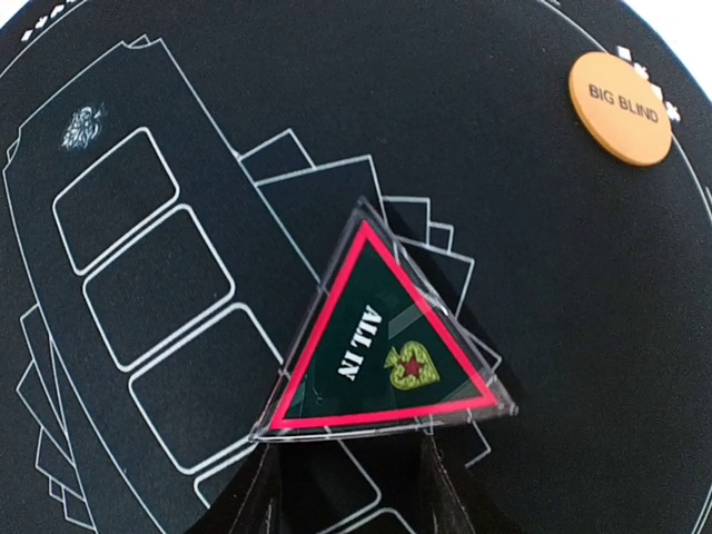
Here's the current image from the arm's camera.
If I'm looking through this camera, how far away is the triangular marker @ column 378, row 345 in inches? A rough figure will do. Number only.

4

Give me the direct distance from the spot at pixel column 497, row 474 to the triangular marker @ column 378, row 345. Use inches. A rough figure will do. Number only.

2

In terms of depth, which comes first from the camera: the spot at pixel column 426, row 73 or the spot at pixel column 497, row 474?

spot at pixel column 497, row 474

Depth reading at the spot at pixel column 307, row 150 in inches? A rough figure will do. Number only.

4

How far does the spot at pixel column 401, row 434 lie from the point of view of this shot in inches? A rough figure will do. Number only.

4

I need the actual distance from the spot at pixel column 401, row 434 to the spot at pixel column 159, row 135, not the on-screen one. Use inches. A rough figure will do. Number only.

5

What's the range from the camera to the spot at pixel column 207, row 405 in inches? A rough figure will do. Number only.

4

